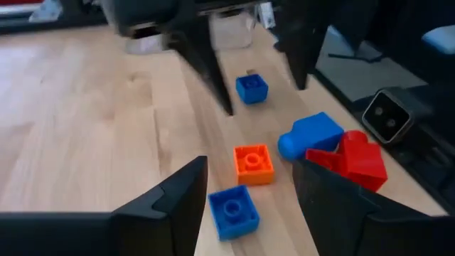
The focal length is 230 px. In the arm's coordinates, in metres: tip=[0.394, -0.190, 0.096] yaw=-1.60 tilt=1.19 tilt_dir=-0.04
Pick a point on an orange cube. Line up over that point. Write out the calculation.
Orange cube: pixel (254, 163)
Spot straight below the gripper: (240, 251)
Offset right in the picture ≈ 0.015 m
Offset up in the picture ≈ 0.071 m
Picture right, in the arm's axes = (cos(yaw), sin(yaw)) = (cos(-1.60), sin(-1.60)) = (-0.029, -1.000)
Picture up, in the arm's axes = (-sin(yaw), cos(yaw)) = (1.000, -0.029)
Move = offset right · picture right + offset up · picture up = 0.015 · (-0.029, -1.000) + 0.071 · (1.000, -0.029) = (0.071, -0.017) m
Goal = tip + move = (0.394, -0.190) + (0.071, -0.017) = (0.465, -0.207) m
Distance to move = √(0.071² + (-0.017)²) = 0.073 m
Lined up before the move (within 0.02 m)? 0.073 ≥ 0.02, so no
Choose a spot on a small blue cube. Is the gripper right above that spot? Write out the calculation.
Small blue cube: pixel (234, 210)
Spot straight below the gripper: (240, 251)
Offset right in the picture ≈ -0.005 m
Offset up in the picture ≈ 0.025 m
Picture right, in the arm's axes = (cos(yaw), sin(yaw)) = (cos(-1.60), sin(-1.60)) = (-0.029, -1.000)
Picture up, in the arm's axes = (-sin(yaw), cos(yaw)) = (1.000, -0.029)
Move = offset right · picture right + offset up · picture up = -0.005 · (-0.029, -1.000) + 0.025 · (1.000, -0.029) = (0.025, 0.004) m
Goal = tip + move = (0.394, -0.190) + (0.025, 0.004) = (0.419, -0.186) m
Distance to move = √(0.025² + 0.004²) = 0.025 m
Lined up (within 0.02 m)? 0.025 ≥ 0.02, so no
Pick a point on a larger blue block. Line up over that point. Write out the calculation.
Larger blue block: pixel (313, 135)
Spot straight below the gripper: (240, 251)
Offset right in the picture ≈ 0.071 m
Offset up in the picture ≈ 0.091 m
Picture right, in the arm's axes = (cos(yaw), sin(yaw)) = (cos(-1.60), sin(-1.60)) = (-0.029, -1.000)
Picture up, in the arm's axes = (-sin(yaw), cos(yaw)) = (1.000, -0.029)
Move = offset right · picture right + offset up · picture up = 0.071 · (-0.029, -1.000) + 0.091 · (1.000, -0.029) = (0.089, -0.074) m
Goal = tip + move = (0.394, -0.190) + (0.089, -0.074) = (0.483, -0.264) m
Distance to move = √(0.089² + (-0.074)²) = 0.116 m
Lined up before the move (within 0.02 m)? 0.116 ≥ 0.02, so no
